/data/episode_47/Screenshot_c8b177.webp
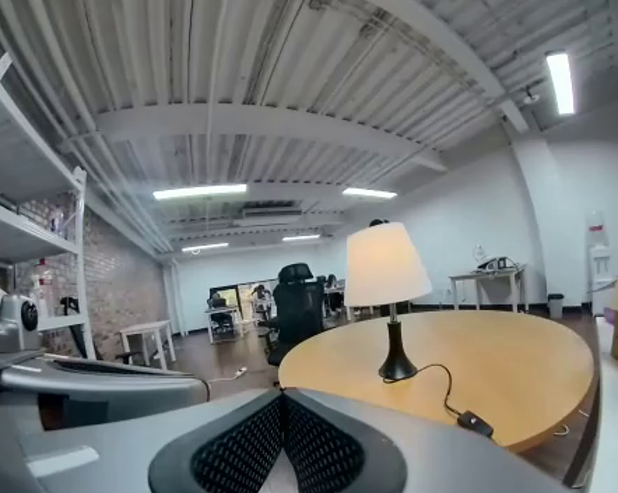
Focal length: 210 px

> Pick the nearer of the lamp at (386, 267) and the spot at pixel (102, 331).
The lamp at (386, 267)
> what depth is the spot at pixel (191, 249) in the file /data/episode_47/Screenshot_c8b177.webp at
Approx. 472 cm
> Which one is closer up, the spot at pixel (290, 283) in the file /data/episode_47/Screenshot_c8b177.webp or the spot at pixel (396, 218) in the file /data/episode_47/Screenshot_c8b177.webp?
The spot at pixel (290, 283) in the file /data/episode_47/Screenshot_c8b177.webp
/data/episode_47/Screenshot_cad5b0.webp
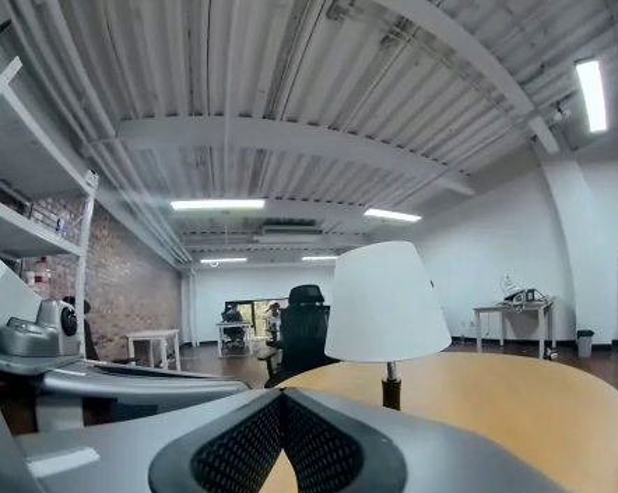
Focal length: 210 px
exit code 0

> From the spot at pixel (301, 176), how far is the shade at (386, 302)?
Approx. 330 cm
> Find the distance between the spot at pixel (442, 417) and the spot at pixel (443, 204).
Approx. 459 cm
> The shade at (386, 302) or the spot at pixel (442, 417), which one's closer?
The shade at (386, 302)
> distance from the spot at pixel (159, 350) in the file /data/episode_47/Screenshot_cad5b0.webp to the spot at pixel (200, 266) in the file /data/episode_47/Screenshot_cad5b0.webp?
Approx. 229 cm
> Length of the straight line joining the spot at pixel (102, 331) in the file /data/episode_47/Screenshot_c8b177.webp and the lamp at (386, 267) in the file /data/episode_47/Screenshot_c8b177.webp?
Approx. 301 cm
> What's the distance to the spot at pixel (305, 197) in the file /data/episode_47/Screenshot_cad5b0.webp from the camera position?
Approx. 406 cm
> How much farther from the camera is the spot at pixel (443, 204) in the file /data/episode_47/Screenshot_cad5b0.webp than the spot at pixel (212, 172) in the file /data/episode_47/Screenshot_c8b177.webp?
82 cm
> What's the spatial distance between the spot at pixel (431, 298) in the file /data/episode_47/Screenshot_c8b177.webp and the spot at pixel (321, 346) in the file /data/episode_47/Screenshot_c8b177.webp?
Approx. 427 cm
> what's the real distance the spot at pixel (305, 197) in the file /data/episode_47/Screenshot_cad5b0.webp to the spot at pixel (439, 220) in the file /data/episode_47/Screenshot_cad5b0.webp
Approx. 278 cm
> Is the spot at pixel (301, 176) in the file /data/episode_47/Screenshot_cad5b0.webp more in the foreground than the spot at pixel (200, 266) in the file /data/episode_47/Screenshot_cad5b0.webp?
Yes
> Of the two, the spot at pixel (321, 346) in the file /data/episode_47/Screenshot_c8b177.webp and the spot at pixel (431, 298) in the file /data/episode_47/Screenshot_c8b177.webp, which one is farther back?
The spot at pixel (431, 298) in the file /data/episode_47/Screenshot_c8b177.webp
